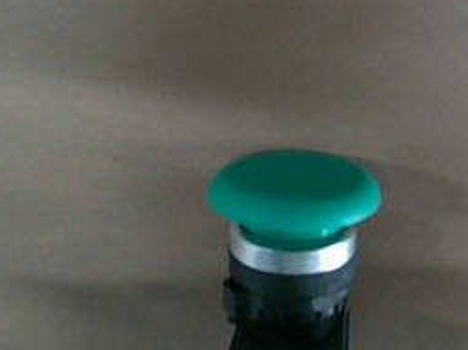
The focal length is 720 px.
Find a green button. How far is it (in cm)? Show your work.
Pixel: (291, 197)
Opposite edges: (209, 200), (380, 200)
Apparent span = 380 - 209 = 171 px
Physical span ≈ 3.8 cm
Depth = focal length · physical span / apparent span = 720 · 3.8 / 171 = 16.0 cm
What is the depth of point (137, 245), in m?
0.186
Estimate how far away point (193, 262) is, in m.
0.188
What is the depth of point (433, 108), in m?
0.177
